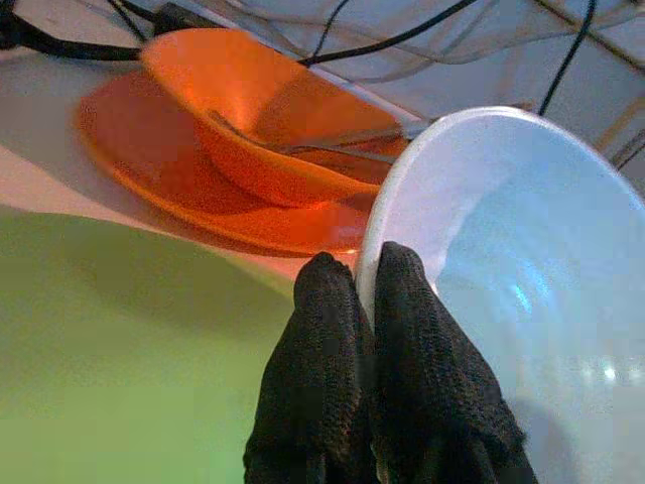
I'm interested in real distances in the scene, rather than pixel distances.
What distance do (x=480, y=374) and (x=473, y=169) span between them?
0.334ft

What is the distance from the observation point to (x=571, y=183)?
0.160 m

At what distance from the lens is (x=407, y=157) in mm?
101

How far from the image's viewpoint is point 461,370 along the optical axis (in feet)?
0.198

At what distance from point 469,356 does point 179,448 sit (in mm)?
123

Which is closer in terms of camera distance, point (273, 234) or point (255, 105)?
point (273, 234)

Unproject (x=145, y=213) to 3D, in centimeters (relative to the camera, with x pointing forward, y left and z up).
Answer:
(21.9, 9.8, 1.7)

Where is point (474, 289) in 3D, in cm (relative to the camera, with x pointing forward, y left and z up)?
(17.2, -6.3, -1.9)

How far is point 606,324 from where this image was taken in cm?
16.9

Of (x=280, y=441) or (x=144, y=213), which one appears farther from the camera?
(x=144, y=213)

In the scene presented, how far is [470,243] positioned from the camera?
0.550 ft

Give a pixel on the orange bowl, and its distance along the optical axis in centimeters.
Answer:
(262,131), 33.4 centimeters

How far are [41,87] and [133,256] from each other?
158 mm

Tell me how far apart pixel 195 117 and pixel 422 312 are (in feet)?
0.561

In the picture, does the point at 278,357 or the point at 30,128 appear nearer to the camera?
the point at 278,357

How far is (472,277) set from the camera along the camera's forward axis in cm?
17.2

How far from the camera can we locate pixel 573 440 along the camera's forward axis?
0.517 feet

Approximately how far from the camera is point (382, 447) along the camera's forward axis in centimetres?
6.6
